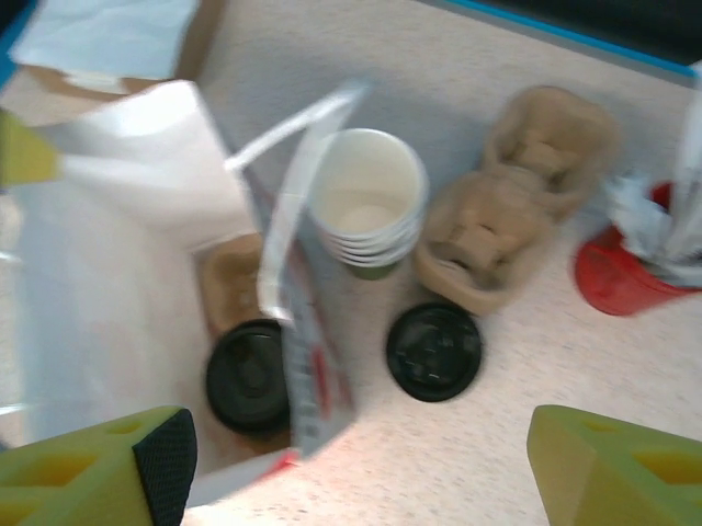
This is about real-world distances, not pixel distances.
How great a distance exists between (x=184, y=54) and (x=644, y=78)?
0.55 meters

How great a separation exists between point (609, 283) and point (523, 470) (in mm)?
192

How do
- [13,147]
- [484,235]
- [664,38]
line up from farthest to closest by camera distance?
[664,38]
[484,235]
[13,147]

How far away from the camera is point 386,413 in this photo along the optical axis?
427 mm

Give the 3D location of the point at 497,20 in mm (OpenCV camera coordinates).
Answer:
(187, -320, 549)

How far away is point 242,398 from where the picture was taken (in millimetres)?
319

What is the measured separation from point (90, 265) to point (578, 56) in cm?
57.2

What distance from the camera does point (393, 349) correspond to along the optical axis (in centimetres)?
39.1

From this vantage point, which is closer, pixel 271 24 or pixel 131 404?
pixel 131 404

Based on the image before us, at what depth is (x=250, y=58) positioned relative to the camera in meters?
0.56

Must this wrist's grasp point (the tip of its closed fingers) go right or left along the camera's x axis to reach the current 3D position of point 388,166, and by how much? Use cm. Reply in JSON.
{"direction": "right", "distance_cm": 2.6}

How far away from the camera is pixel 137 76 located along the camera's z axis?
0.50 m

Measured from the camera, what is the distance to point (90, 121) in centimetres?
23.8

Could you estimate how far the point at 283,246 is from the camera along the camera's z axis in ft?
0.54

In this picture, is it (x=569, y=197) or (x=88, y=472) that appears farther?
(x=569, y=197)

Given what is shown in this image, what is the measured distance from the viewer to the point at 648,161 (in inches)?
18.73

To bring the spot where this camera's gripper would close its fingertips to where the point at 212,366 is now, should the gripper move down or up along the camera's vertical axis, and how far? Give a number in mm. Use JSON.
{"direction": "down", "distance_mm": 42}

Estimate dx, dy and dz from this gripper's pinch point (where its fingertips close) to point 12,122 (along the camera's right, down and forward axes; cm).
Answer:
(-15.7, -10.1, 10.2)

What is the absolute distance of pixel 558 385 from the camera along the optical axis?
0.42 m

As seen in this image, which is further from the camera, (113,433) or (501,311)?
(501,311)

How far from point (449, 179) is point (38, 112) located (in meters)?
0.55

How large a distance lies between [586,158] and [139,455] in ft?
1.40

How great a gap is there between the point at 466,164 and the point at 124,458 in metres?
0.48

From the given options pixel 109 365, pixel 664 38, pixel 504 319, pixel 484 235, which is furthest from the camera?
pixel 664 38

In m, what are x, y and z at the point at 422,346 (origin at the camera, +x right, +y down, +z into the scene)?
(0.065, 0.074, 0.398)

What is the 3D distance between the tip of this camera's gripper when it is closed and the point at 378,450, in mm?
357

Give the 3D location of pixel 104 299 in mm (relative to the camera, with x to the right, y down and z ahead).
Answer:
(-165, 22, 284)
